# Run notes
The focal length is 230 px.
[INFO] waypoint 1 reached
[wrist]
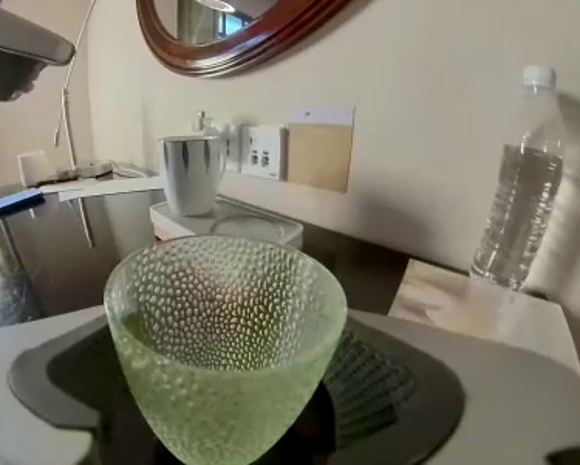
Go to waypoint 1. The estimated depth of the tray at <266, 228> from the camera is 253 mm.
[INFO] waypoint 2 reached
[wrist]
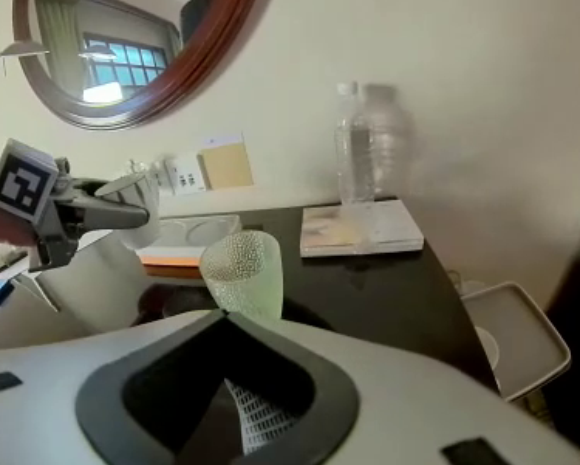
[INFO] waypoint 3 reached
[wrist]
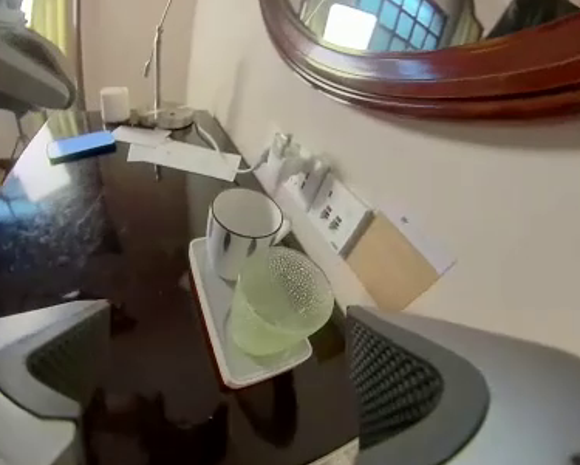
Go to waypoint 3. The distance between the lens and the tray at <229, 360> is 218 mm.
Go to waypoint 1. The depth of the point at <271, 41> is 274 mm.
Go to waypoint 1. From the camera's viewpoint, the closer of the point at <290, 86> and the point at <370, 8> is the point at <370, 8>.
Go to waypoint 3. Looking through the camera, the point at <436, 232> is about 236 mm away.
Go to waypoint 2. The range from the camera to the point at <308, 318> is 266 mm.
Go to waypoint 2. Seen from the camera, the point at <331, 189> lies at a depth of 475 mm.
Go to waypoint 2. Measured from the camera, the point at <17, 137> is 434 mm away.
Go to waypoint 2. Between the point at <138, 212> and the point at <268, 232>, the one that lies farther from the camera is the point at <268, 232>.
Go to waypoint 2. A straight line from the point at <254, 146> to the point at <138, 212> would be 274 mm long.
